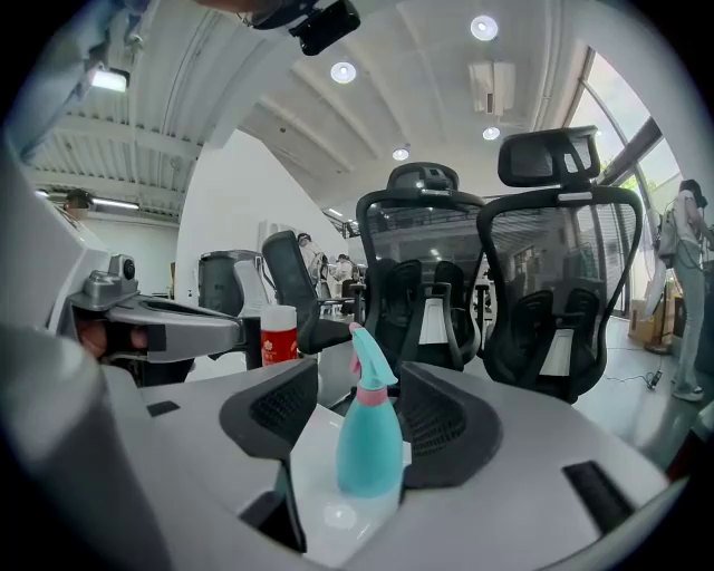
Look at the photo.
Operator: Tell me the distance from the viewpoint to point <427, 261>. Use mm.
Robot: About 589mm from the camera.
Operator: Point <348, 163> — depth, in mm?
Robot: Depth: 5355mm.
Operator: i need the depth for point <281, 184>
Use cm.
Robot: About 312.7cm from the camera.
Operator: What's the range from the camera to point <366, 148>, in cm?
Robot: Its depth is about 476.1cm.
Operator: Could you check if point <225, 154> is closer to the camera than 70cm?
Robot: No
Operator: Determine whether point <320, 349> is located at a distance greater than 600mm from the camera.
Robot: Yes
